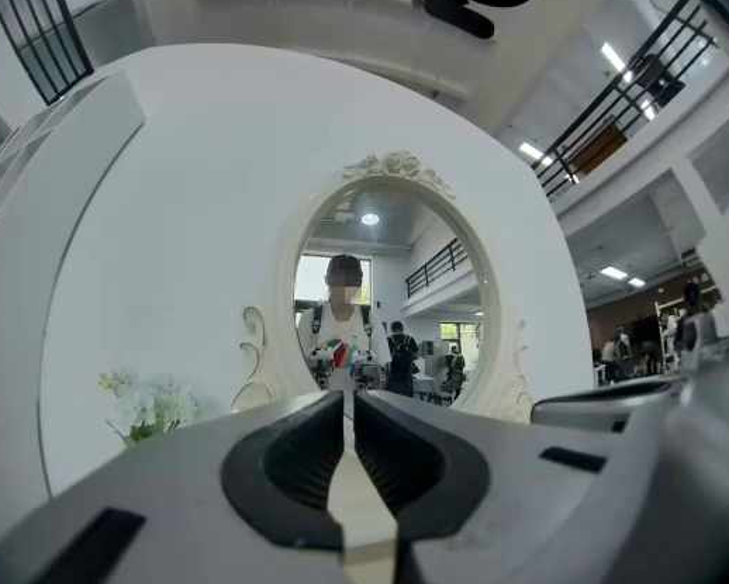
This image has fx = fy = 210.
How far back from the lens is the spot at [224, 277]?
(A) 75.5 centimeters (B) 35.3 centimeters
(B) 35.3 centimeters
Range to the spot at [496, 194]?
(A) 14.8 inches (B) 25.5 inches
(B) 25.5 inches
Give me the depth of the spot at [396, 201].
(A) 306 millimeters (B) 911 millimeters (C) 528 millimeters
(C) 528 millimeters
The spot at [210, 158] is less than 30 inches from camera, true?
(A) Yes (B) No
(A) Yes
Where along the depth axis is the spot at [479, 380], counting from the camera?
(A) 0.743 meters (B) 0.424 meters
(B) 0.424 meters
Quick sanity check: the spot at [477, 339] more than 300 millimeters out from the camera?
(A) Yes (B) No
(A) Yes
